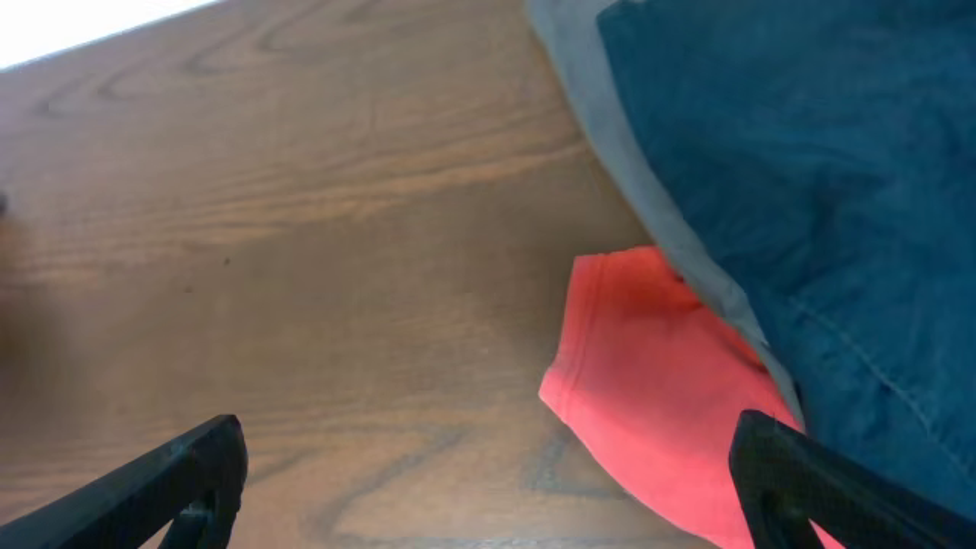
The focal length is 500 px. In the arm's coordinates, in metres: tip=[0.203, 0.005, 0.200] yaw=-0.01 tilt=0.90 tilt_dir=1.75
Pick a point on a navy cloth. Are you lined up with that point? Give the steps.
Navy cloth: at (798, 99)
Going straight down, the gripper lands at: (572, 491)
Error right in the image: about 0.155 m
Error up in the image: about 0.215 m
Image right, in the arm's axes = (cos(yaw), sin(yaw)) = (cos(-0.01), sin(-0.01)) = (1.000, -0.010)
Image up, in the arm's axes = (-sin(yaw), cos(yaw)) = (0.010, 1.000)
Move = error right * image right + error up * image up = 0.155 * (1.000, -0.010) + 0.215 * (0.010, 1.000) = (0.157, 0.213) m
New position = tip + move = (0.203, 0.005) + (0.157, 0.213) = (0.360, 0.218) m
Length of the move = sqrt(0.157^2 + 0.213^2) = 0.265 m
Lined up (within 0.02 m)? 0.265 >= 0.02, so no
